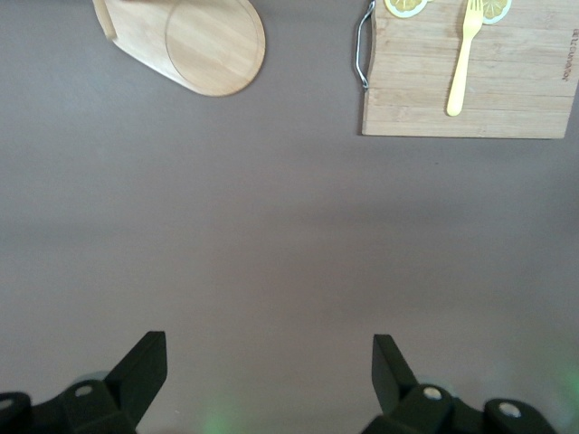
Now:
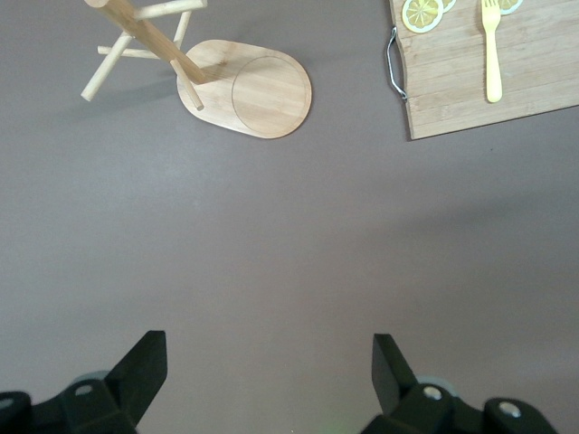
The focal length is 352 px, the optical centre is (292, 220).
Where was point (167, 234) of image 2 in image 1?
[57, 182]
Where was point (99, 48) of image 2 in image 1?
out of view
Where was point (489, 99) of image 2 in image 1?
[448, 111]
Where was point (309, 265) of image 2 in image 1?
[225, 247]
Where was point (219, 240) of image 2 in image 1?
[123, 201]
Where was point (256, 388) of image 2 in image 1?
hidden
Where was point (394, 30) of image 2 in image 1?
[372, 5]
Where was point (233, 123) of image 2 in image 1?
[162, 65]
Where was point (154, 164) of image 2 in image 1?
[49, 90]
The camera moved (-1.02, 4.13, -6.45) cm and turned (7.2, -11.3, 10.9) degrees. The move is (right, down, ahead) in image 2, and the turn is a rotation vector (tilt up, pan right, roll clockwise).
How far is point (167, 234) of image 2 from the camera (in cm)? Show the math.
In image 1: (57, 182)
Lens distortion: small
With the camera's turn undone = (57, 182) rotated by (-7.2, 11.3, -10.9) degrees = (148, 262)
Shift in y = 262 - 234 = 28 px
Pixels from centre = 262 - 220 = 42 px
Depth = (focal length * move down - pixels from centre * move ahead) / shift = (352 * 4.13 - 42 * (-6.45)) / 28 = (1453.76 - (-270.9)) / 28 = 1724.66 / 28 = 61.6 cm
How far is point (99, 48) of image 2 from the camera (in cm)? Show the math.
In image 1: out of view, so can't triangulate
Depth ~ 42.2 cm
